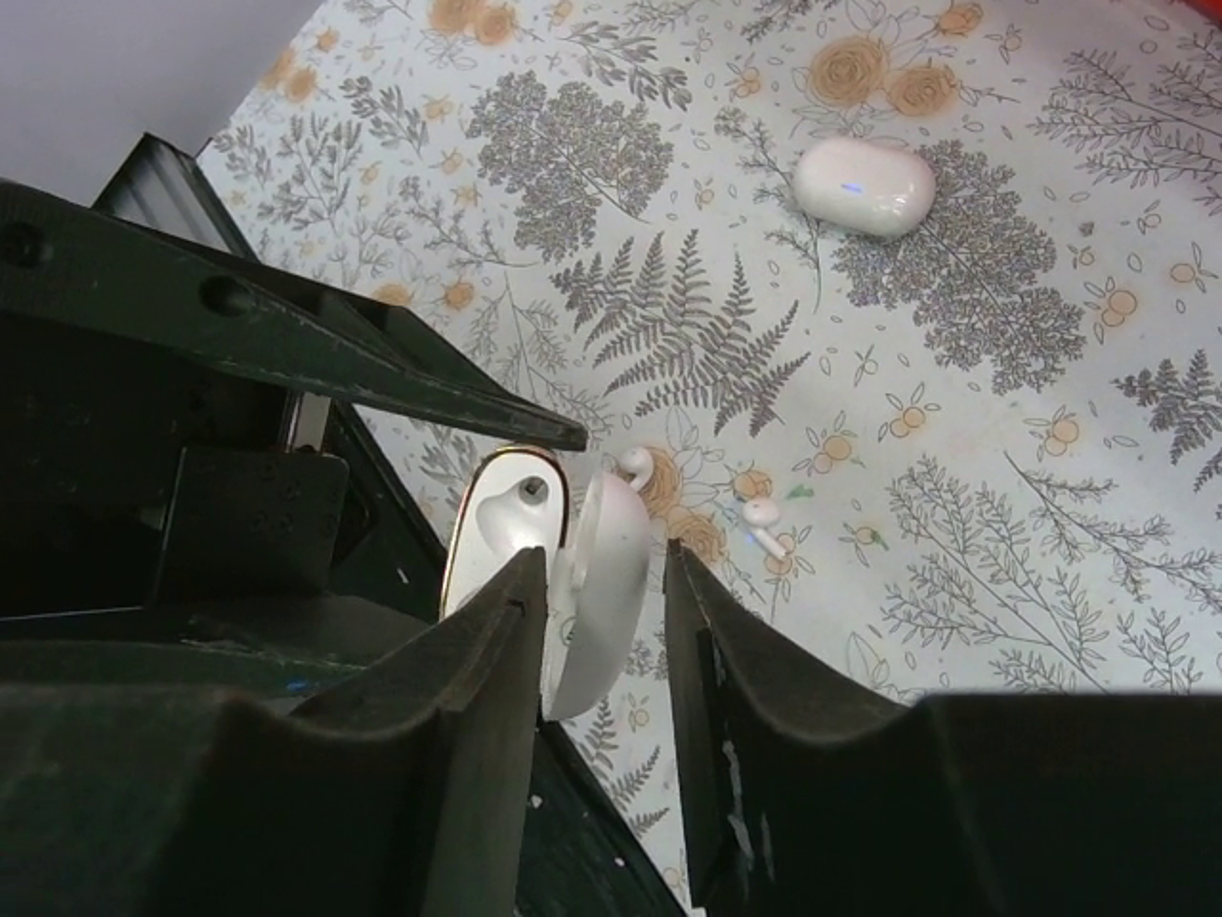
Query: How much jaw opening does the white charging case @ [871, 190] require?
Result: approximately 1.6 inches
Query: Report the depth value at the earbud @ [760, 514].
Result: approximately 14.0 inches
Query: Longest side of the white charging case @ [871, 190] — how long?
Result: approximately 2.6 inches
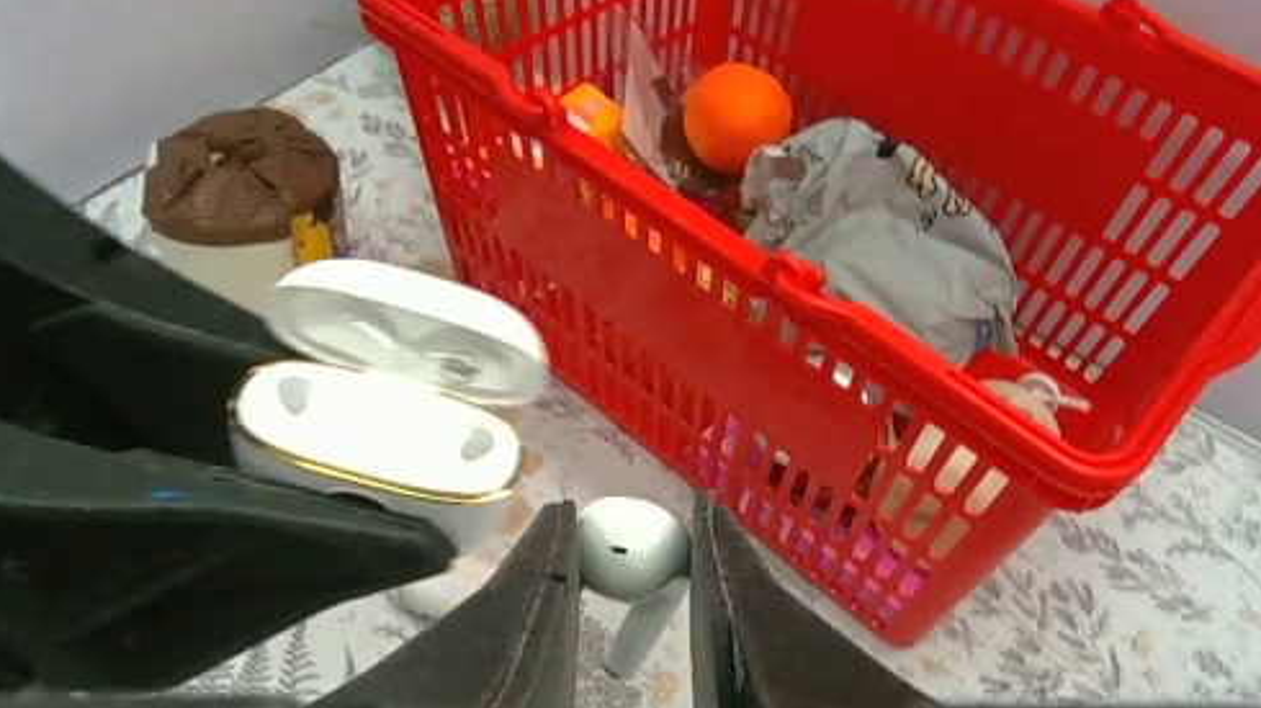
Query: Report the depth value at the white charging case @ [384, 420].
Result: approximately 7.3 inches
